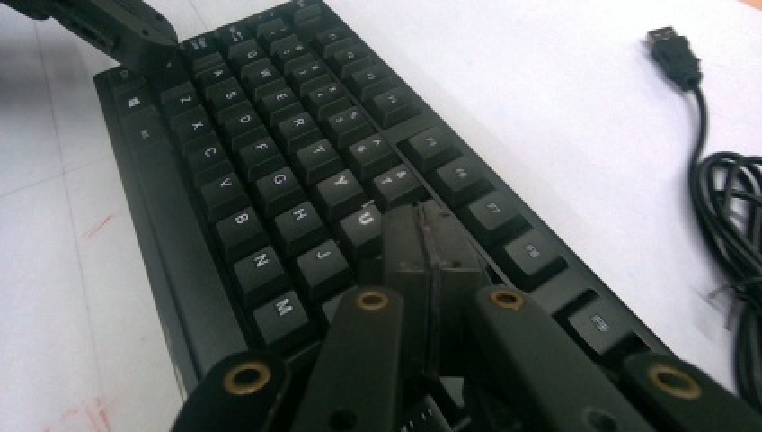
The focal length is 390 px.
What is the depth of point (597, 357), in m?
0.11
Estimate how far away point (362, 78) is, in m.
0.18
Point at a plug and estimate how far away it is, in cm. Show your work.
Location: (673, 56)
Edge pixels: (662, 66), (689, 46)
Span in pixels = √((689 - 662)² + (66 - 46)²) = 34 px
Actual span ≈ 1.7 cm
Distance from the camera = focal length × actual span / span in pixels = 390 × 1.7 / 34 = 19.5 cm
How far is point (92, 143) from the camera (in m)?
0.19
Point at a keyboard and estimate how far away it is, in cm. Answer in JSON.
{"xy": [279, 139], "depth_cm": 16.2}
